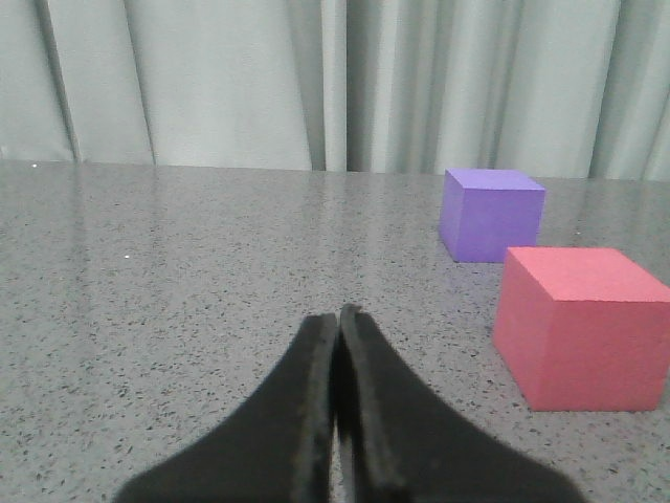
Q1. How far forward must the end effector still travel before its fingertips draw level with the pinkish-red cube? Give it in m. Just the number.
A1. 0.100

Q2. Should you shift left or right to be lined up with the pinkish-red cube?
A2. right

